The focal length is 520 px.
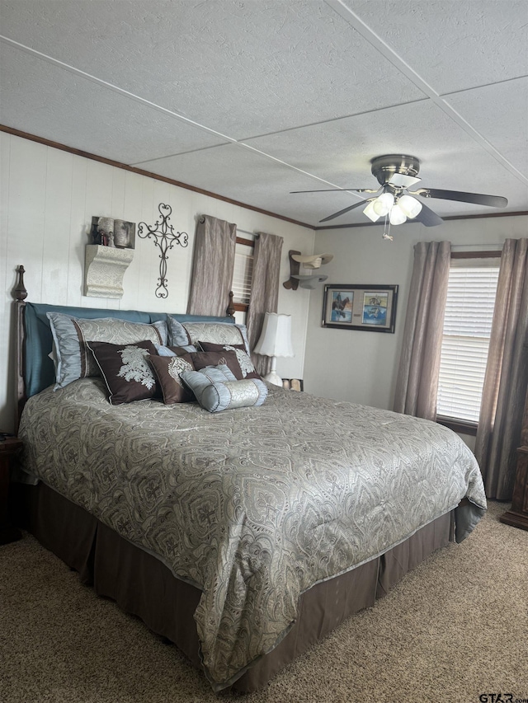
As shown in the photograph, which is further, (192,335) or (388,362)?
(388,362)

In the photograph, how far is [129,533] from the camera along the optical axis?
2.25 meters

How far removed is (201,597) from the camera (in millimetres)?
1811

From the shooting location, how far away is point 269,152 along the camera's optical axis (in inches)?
129

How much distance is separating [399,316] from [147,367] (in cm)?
282

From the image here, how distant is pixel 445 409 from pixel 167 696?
11.9 feet

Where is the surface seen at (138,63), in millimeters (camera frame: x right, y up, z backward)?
(-535, 1223, -2193)

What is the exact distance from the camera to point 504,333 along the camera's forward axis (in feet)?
14.2

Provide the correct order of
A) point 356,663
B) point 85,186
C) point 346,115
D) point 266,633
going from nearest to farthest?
point 266,633, point 356,663, point 346,115, point 85,186

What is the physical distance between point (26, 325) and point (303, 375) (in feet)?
10.8

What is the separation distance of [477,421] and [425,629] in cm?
257

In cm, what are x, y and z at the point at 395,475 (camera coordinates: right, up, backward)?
(64, -60, -250)

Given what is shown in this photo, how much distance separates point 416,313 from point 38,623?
12.7ft

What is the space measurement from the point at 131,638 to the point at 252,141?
267cm

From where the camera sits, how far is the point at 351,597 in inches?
94.0

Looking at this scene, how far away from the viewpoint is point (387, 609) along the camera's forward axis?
2.56 m

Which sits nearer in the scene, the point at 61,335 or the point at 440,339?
the point at 61,335

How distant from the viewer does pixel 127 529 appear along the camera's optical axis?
2.26 m

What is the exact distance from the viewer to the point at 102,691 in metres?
1.88

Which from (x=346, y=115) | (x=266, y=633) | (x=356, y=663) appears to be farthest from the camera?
(x=346, y=115)

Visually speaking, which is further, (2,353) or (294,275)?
(294,275)

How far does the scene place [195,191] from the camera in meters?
4.38

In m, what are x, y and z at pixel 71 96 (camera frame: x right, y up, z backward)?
(-0.97, 1.29, -2.61)
